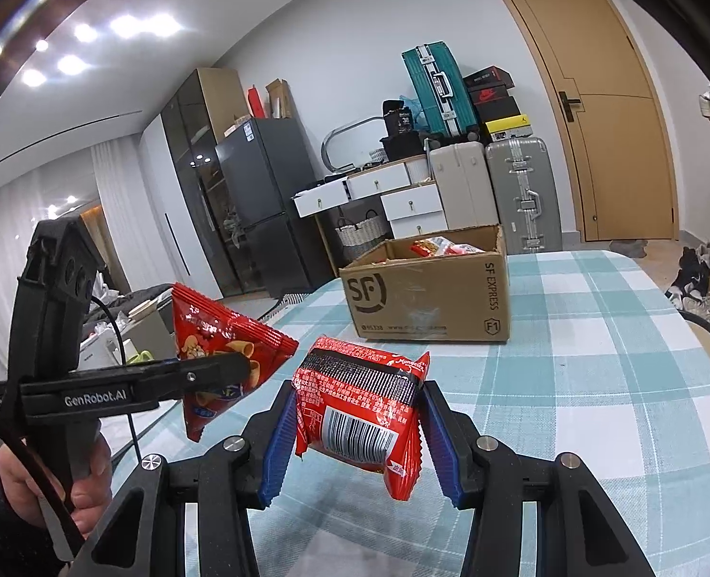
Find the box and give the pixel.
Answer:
[427,297]

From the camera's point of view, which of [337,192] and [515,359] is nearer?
[515,359]

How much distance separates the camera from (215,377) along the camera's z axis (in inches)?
6.71

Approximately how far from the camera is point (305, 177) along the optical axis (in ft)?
8.511

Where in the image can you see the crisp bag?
(218, 354)

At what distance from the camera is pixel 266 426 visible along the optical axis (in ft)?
0.268

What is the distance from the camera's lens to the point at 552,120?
5.249 ft

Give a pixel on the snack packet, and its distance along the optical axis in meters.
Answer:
[360, 416], 0.104 meters

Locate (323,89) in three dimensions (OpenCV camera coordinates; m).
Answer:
(-0.302, -1.902, 2.290)

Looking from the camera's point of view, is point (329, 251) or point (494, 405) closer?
point (494, 405)

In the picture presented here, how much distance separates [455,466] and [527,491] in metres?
0.023

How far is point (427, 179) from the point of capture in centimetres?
186.3

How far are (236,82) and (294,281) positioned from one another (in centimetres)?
240.9

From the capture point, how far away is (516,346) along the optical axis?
0.314 m

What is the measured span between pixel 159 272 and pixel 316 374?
4.238 meters

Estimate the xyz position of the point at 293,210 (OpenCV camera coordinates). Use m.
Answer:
(-0.534, -0.691, 2.463)

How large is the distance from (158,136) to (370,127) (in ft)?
8.999

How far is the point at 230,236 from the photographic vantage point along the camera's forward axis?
2970mm

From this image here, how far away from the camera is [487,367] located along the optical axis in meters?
0.300

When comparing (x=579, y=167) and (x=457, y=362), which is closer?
(x=457, y=362)
